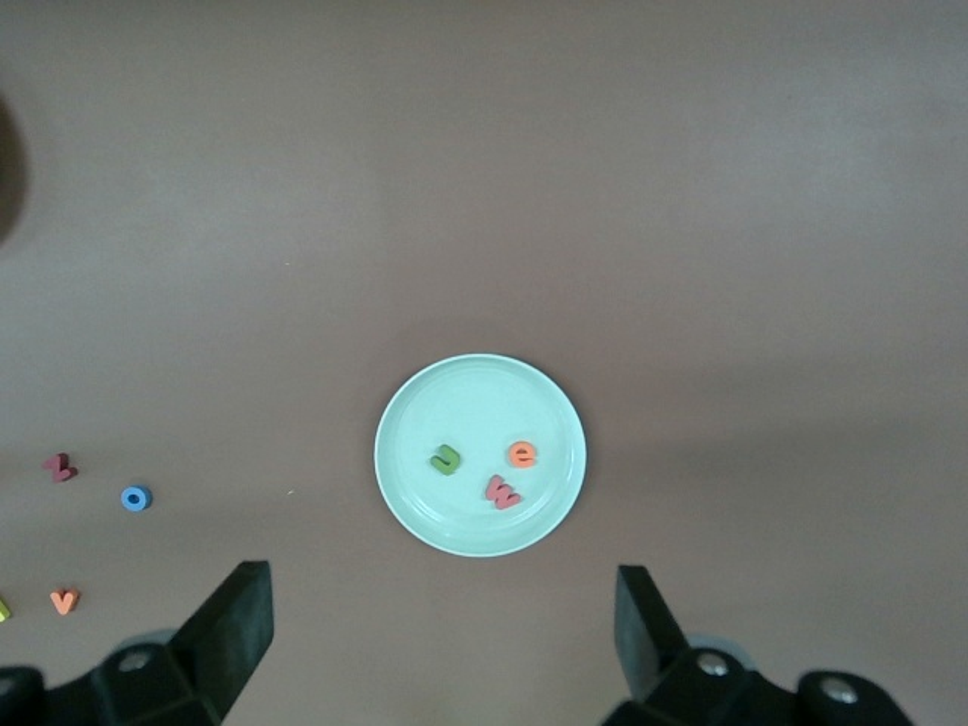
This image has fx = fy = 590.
> Looking at the picture, what's the actual width of the blue plate at pixel [478, 404]? Round it. Tell me briefly.
Measured across, the blue plate at pixel [478, 404] comes to 20 centimeters.
